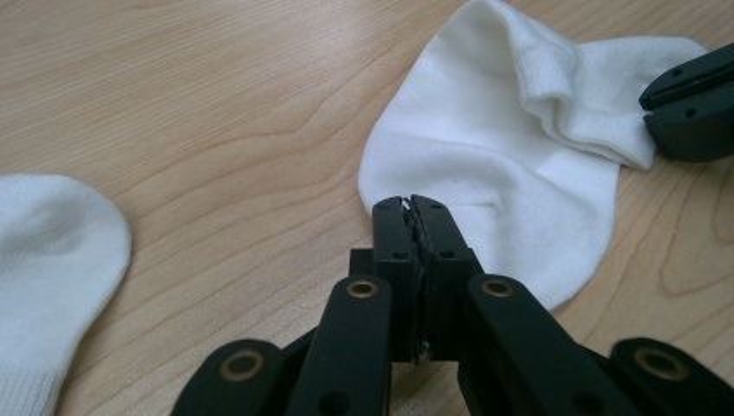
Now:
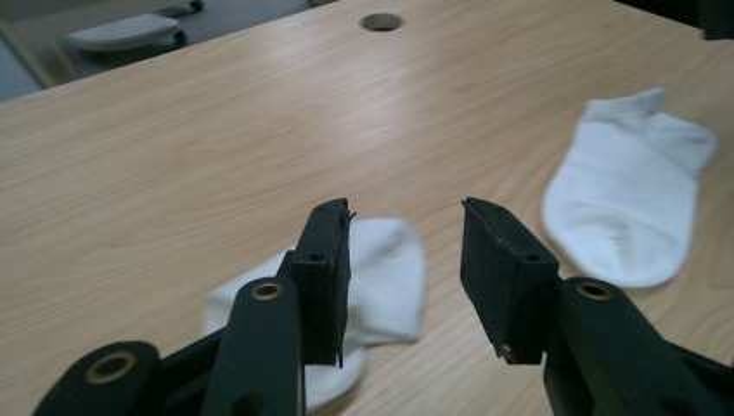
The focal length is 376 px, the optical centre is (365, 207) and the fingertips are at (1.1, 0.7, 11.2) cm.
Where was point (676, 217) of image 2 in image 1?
[594, 166]
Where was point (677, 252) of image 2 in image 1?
[597, 233]
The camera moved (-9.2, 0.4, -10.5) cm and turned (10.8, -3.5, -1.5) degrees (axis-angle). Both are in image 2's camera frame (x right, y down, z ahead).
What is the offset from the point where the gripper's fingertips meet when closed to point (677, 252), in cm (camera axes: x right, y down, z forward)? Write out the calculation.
Same point in image 1: (597, 233)
Lens distortion: small
Corrected for the turn = (597, 233) rotated by (-10.8, 3.5, 1.5) degrees = (637, 316)
Shift in y = 316 - 252 = 64 px
Pixels from centre = 316 - 207 = 109 px
Depth = (focal length * move down - pixels from centre * move ahead) / shift = (376 * 0.4 - 109 * (-10.5)) / 64 = (150.4 - (-1144.5)) / 64 = 1294.9 / 64 = 20.2 cm
Right of the camera ≈ 17.0 cm
Down from the camera ≈ 2.4 cm
From the fingertips = (right, down, depth) - fingertips = (17.0, 2.4, 20.2) - (1.1, 0.7, 11.2) = (15.9, 1.7, 9.0) cm
Between the fingers? no
